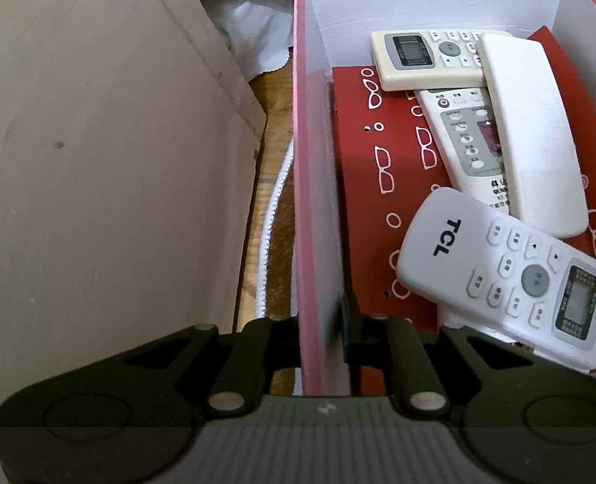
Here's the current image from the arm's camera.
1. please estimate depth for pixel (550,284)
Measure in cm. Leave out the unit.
12.3
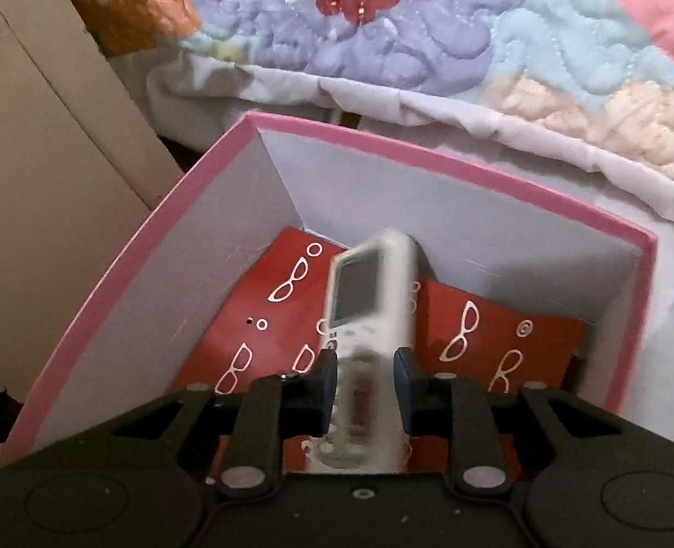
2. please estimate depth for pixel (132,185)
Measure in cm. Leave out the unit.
22.5
